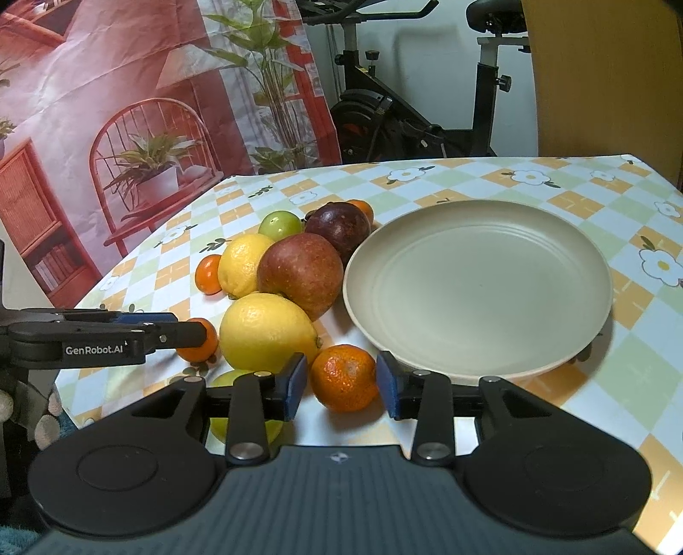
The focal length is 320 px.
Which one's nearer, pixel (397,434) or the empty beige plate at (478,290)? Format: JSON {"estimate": "pixel (397,434)"}
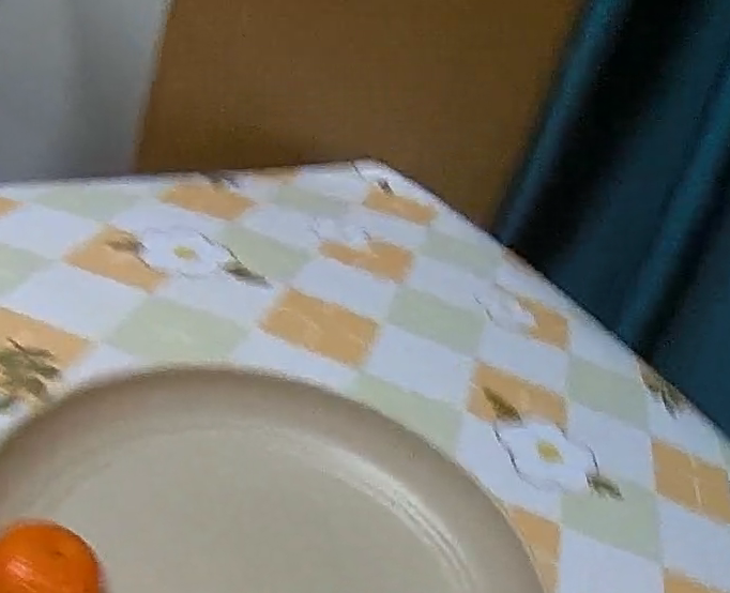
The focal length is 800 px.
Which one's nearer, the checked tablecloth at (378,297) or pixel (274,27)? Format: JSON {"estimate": "checked tablecloth at (378,297)"}
